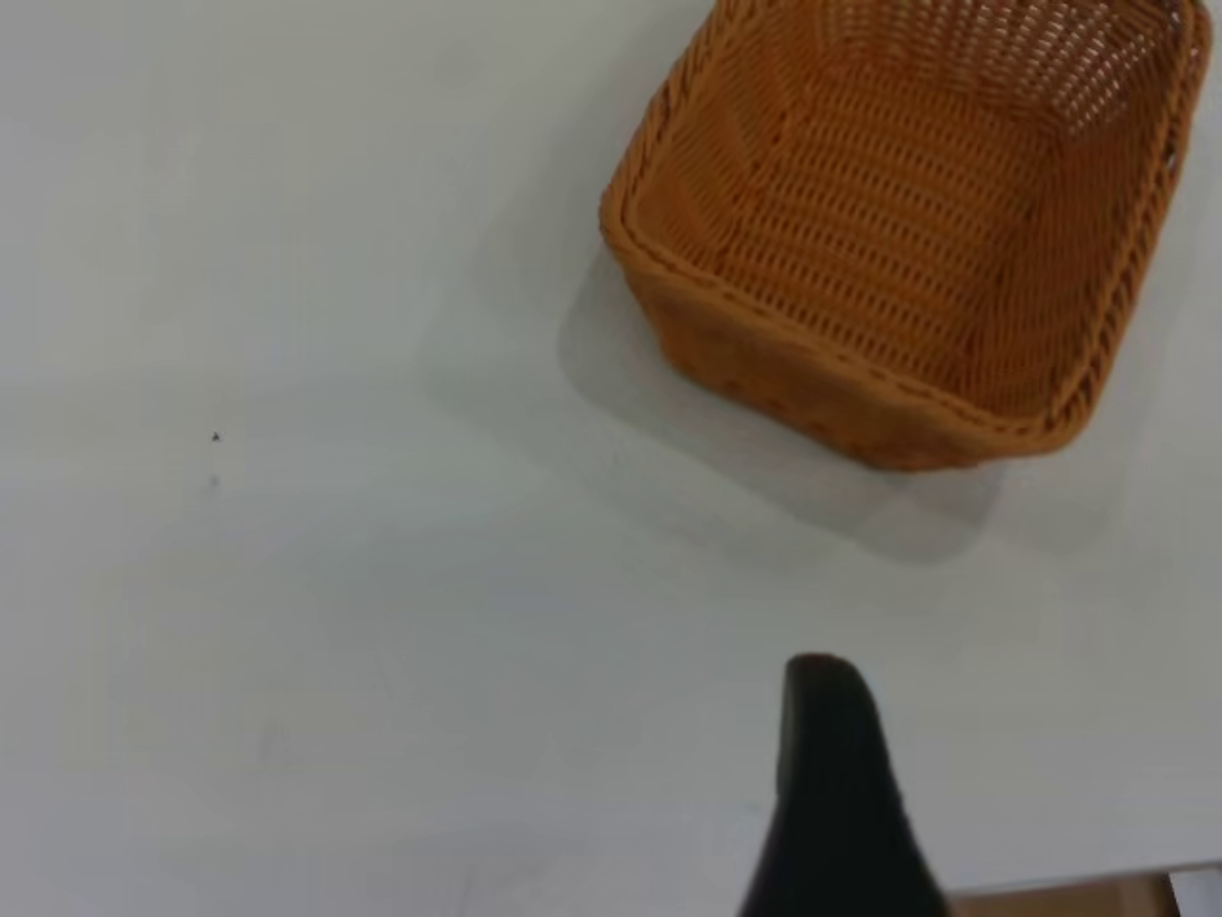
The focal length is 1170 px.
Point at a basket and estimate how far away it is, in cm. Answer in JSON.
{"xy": [907, 220], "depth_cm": 56.4}
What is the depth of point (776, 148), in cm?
57.1
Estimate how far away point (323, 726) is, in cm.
43.1
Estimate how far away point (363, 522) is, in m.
0.47
